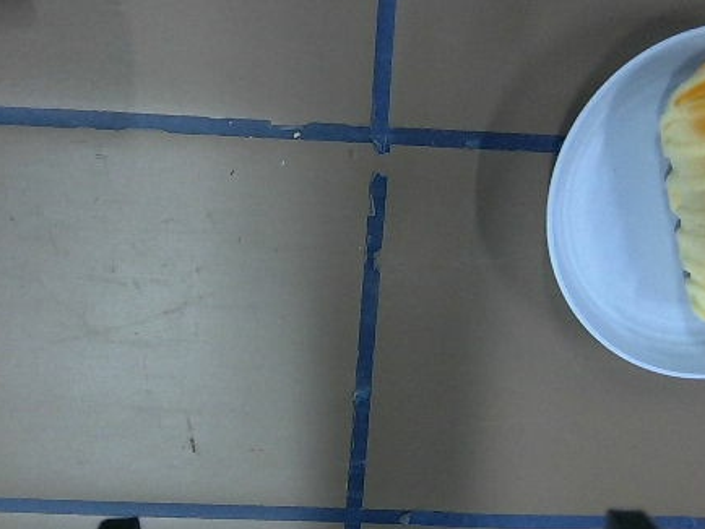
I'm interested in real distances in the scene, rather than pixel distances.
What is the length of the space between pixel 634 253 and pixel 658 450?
0.433 ft

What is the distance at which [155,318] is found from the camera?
0.442 meters

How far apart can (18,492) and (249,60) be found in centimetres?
29.9

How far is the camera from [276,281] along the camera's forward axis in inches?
17.50

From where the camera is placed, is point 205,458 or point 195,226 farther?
point 205,458

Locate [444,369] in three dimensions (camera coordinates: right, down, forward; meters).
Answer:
(0.056, 0.064, 0.465)

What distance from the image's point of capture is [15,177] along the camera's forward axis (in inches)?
16.44

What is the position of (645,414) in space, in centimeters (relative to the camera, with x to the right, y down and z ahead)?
(18.3, 9.4, 48.4)

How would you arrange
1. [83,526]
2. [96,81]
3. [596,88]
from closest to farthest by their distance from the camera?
[96,81]
[596,88]
[83,526]

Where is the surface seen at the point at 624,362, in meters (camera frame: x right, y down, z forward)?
(0.167, 0.061, 0.476)

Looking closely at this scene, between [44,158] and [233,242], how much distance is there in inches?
4.58

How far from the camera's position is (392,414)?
0.469 m

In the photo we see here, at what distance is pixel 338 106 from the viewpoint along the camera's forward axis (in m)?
0.426

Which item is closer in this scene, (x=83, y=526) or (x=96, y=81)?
(x=96, y=81)

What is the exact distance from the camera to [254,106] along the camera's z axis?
0.422 meters

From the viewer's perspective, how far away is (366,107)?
16.84 inches

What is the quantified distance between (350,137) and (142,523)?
27.3cm

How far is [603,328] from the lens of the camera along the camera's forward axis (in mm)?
451

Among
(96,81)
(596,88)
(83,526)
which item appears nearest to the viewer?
(96,81)

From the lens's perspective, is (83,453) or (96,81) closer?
(96,81)

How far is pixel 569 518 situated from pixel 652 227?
0.193 m

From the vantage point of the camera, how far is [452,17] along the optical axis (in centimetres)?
42.1

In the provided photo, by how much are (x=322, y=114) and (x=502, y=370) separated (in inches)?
7.51
